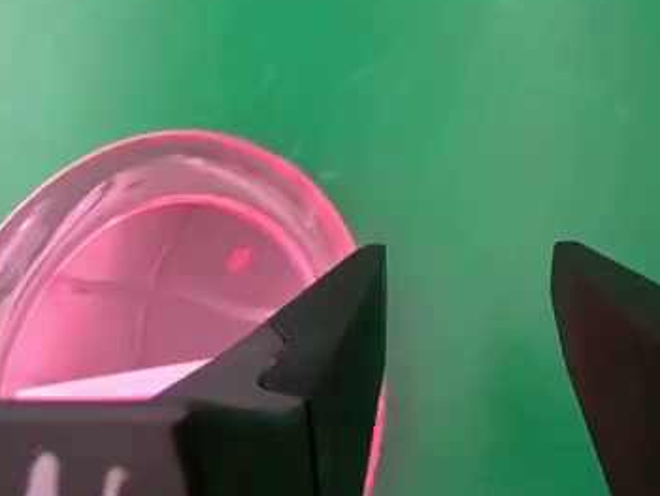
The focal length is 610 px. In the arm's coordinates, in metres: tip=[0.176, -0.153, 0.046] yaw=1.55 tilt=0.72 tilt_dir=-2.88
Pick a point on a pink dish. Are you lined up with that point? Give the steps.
Pink dish: pixel (138, 276)
Spot straight below the gripper: (498, 311)
Offset right in the image ≈ -0.110 m
Offset up in the image ≈ 0.013 m
Image right, in the arm's axes = (cos(yaw), sin(yaw)) = (cos(1.55), sin(1.55)) = (0.021, 1.000)
Image up, in the arm's axes = (-sin(yaw), cos(yaw)) = (-1.000, 0.021)
Move = offset right × image right + offset up × image up = -0.110 × (0.021, 1.000) + 0.013 × (-1.000, 0.021) = (-0.015, -0.110) m
New position = tip + move = (0.176, -0.153) + (-0.015, -0.110) = (0.161, -0.263) m
Length of the move = √((-0.015)² + (-0.110)²) = 0.111 m
Lined up (within 0.02 m)? 0.111 ≥ 0.02, so no
